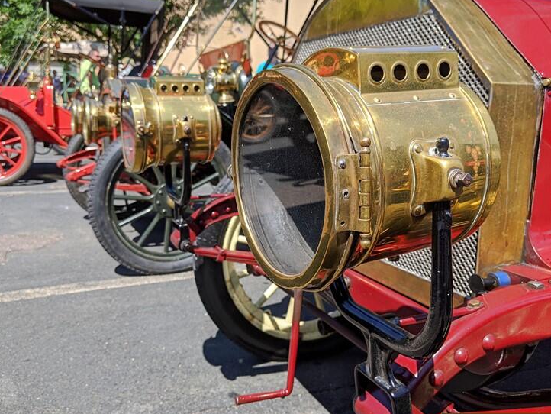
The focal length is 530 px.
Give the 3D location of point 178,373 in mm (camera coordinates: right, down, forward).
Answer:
(-429, 735, 2343)

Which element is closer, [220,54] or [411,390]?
[411,390]

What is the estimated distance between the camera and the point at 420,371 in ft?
4.21

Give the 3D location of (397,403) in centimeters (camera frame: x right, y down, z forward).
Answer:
(27, 43, 118)

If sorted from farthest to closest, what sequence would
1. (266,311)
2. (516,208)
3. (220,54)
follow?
1. (220,54)
2. (266,311)
3. (516,208)

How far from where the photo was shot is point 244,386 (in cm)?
227

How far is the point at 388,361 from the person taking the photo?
48.3 inches

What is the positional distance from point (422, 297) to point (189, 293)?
184 centimetres

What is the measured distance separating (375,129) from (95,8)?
677 centimetres

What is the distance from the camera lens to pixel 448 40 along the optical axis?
1.54 meters

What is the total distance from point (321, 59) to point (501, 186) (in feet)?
2.23

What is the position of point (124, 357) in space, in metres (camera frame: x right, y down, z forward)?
(-0.70, 0.70, 2.47)

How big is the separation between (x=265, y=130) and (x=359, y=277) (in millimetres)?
716

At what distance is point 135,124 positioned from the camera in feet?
7.49

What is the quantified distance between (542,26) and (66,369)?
2.26 m

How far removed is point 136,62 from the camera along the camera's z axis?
782 cm

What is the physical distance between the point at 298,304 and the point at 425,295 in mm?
403

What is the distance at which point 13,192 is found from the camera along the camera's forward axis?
6.13 metres

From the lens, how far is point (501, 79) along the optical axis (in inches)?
55.9

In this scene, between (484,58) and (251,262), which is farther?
(251,262)

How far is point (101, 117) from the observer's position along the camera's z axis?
13.9 feet

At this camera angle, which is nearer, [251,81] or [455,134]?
[455,134]

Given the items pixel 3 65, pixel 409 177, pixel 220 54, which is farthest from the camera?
pixel 3 65
